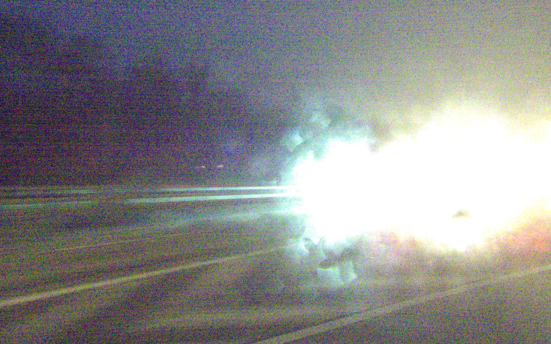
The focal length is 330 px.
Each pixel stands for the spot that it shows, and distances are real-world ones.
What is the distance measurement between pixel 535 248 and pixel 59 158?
3538 cm

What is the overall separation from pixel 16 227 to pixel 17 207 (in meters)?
0.64

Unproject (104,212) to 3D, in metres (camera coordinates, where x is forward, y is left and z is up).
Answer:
(12.95, 6.53, -1.51)

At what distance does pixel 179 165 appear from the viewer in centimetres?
3677

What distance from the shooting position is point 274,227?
10.4 m

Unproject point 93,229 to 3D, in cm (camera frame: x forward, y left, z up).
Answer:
(1067, 572, -173)

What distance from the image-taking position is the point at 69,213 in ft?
39.6

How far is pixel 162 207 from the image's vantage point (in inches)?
570

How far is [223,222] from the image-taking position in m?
11.5

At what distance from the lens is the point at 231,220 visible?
12.3 meters

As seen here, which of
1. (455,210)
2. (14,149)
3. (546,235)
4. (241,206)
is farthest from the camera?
(14,149)

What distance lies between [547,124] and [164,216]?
551 inches

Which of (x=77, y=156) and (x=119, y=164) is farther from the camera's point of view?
(x=119, y=164)

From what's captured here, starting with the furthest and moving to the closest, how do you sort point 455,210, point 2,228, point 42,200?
point 455,210, point 42,200, point 2,228

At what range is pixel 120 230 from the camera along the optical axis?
10.4m

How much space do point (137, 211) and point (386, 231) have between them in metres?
10.3

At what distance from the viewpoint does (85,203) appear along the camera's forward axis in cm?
1243

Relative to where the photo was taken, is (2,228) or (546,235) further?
(2,228)

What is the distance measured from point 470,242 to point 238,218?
8154 millimetres

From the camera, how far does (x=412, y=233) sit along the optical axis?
8.06 metres

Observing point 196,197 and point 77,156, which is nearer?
point 196,197

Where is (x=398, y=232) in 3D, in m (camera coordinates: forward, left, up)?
(8.23, -3.12, -1.48)

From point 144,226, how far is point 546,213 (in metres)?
14.3
